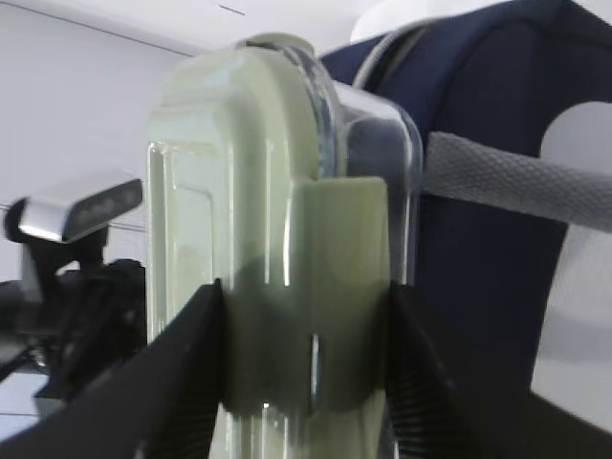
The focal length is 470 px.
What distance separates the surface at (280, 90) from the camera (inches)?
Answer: about 3.7 inches
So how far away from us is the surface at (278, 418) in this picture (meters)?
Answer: about 0.099 meters
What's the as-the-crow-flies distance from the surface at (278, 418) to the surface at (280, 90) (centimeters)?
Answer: about 6.8 centimeters
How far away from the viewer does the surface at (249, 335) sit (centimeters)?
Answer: about 10.0 centimeters
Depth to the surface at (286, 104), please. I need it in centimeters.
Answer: about 9.3 centimeters
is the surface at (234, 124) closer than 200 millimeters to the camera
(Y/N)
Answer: Y
